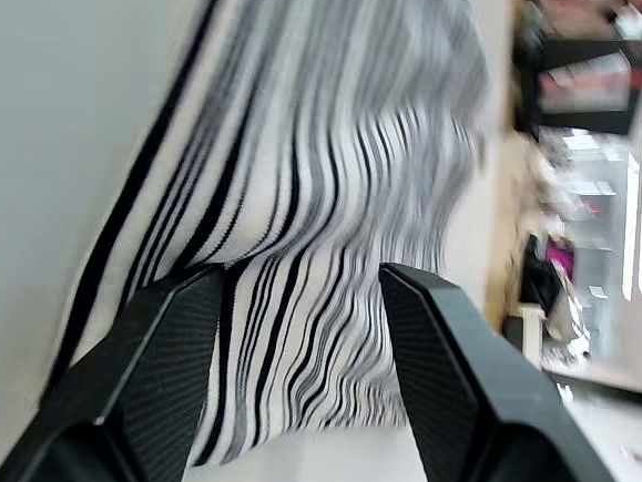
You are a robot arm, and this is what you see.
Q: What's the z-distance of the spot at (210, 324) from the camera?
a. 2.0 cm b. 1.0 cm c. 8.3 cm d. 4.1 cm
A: c
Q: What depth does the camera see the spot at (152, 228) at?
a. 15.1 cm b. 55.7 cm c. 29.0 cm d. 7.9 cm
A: d
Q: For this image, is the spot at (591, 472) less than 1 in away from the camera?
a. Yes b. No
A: b
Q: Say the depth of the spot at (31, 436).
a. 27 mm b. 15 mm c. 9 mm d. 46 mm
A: d
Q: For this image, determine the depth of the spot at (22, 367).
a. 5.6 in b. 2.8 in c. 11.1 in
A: b
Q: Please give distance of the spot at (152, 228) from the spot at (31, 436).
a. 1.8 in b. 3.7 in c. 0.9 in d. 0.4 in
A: a
